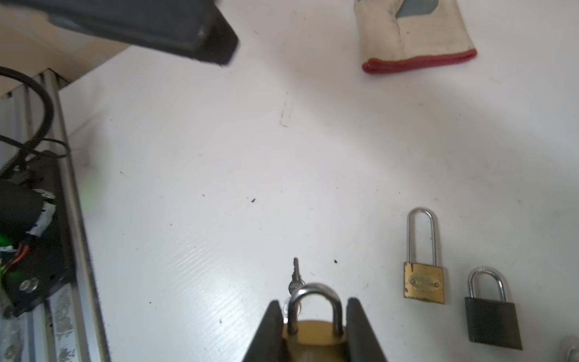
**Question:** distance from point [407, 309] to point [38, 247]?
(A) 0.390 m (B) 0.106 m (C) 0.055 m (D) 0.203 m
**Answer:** A

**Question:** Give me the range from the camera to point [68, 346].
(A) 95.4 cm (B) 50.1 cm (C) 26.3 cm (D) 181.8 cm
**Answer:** C

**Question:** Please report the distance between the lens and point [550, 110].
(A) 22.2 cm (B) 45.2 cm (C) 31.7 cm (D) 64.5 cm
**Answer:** A

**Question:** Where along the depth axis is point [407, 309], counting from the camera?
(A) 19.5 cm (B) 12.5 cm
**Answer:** A

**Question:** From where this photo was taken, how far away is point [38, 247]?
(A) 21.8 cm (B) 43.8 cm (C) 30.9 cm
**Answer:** C

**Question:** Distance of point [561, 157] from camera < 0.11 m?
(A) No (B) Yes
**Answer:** A

